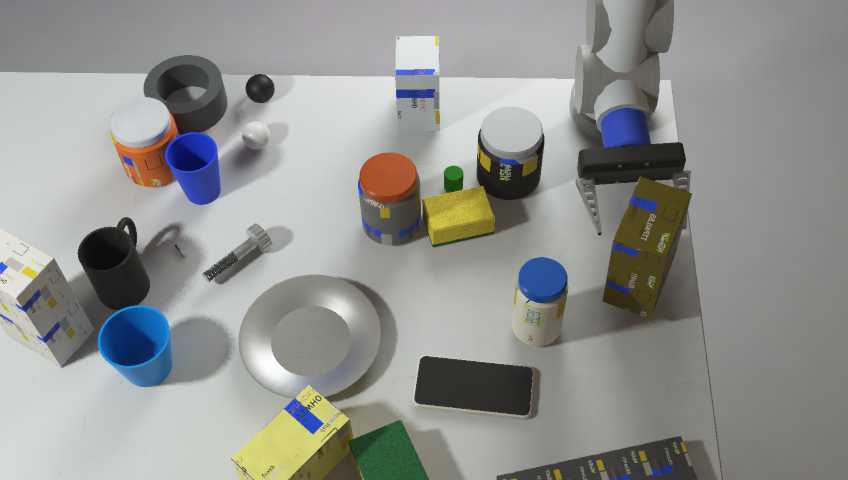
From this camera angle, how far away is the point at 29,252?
4.031ft

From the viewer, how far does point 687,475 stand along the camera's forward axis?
1223 millimetres

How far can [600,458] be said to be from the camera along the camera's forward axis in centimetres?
123.7

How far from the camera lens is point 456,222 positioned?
140.1cm

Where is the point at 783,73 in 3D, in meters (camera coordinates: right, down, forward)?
(0.820, -0.380, 2.427)

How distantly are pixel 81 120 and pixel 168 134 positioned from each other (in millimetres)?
207

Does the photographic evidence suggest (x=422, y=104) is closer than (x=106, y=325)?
No

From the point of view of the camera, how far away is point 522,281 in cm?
125.4

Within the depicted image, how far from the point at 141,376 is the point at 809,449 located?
1236 millimetres

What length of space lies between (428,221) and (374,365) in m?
0.209

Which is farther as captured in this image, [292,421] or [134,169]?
[134,169]

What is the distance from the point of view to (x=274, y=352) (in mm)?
1339

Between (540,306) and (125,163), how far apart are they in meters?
0.610

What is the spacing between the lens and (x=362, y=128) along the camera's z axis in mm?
1546

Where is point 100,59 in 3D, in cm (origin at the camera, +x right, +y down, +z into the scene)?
(-75.7, -42.3, 249.1)

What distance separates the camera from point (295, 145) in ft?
5.022

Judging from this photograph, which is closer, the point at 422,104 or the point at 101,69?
the point at 422,104
